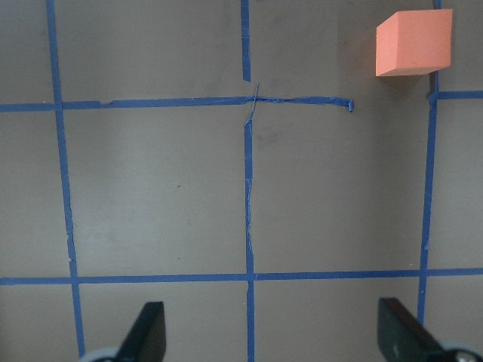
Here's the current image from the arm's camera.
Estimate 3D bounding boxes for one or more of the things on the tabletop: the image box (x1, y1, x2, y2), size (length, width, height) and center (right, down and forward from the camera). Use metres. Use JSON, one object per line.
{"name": "orange cube", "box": [376, 9, 453, 76], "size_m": [0.066, 0.065, 0.059], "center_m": [0.198, -0.157, 0.411]}

